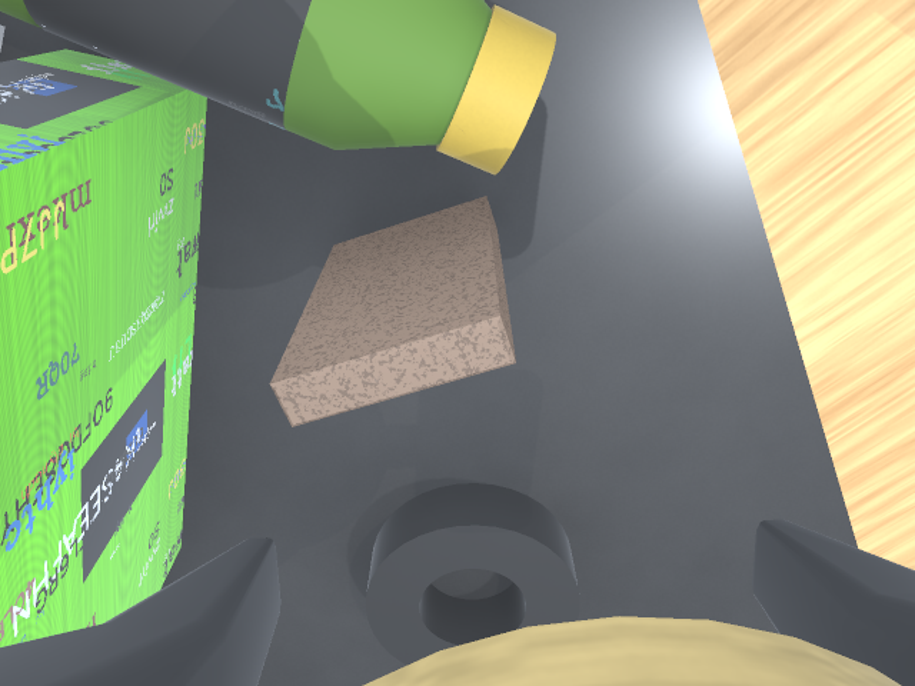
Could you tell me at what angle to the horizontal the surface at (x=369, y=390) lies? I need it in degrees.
Roughly 0°.
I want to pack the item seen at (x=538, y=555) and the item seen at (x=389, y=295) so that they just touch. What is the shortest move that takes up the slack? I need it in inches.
Roughly 2.9 inches.
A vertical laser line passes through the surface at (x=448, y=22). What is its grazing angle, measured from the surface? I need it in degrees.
Roughly 49°.
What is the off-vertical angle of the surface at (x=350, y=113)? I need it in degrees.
Roughly 52°.
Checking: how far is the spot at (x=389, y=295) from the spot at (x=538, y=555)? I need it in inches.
Roughly 4.1 inches.
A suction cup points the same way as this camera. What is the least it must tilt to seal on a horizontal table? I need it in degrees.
Roughly 27°.
